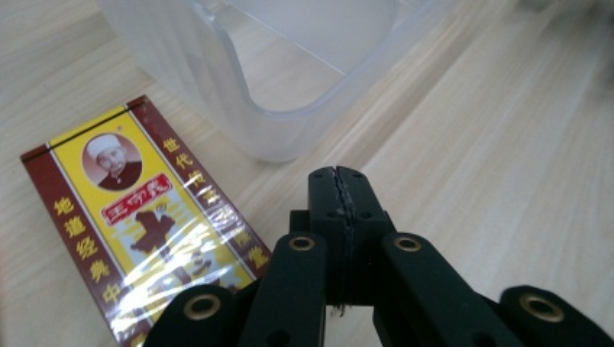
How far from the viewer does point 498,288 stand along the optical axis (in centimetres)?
14.6

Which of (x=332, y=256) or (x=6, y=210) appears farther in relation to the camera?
(x=6, y=210)

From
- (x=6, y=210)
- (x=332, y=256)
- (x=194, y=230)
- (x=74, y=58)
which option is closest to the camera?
(x=332, y=256)

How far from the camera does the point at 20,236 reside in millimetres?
142

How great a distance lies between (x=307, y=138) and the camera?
153 millimetres

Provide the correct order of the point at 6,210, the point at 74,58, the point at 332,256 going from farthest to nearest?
the point at 74,58 > the point at 6,210 > the point at 332,256

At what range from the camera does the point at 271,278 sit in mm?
61

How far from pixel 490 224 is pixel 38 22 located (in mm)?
305

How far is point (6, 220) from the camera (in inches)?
5.70

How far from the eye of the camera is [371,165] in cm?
17.3

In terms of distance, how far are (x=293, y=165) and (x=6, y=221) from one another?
0.136 meters

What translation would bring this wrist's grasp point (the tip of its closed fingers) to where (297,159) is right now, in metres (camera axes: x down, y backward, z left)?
(-0.015, -0.058, 0.015)

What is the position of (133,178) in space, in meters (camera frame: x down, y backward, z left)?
(0.002, -0.134, 0.074)

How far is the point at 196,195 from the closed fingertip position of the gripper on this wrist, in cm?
6.0

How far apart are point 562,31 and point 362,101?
0.606ft

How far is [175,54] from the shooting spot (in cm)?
12.6

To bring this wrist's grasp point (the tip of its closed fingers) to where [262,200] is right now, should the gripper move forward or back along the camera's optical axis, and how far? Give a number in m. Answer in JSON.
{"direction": "forward", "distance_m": 0.046}

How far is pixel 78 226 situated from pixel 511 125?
0.769ft

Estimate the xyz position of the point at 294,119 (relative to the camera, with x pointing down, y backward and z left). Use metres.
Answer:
(-0.021, -0.121, 0.005)

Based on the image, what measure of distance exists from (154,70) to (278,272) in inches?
6.00

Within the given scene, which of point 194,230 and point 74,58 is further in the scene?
point 74,58

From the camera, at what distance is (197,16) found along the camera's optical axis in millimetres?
91

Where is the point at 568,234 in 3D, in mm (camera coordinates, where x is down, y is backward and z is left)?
(32, -161, -135)

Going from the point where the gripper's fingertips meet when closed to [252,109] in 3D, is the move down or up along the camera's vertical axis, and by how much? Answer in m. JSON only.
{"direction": "up", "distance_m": 0.031}

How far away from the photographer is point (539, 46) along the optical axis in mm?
233

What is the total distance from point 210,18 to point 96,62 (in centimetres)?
14.9
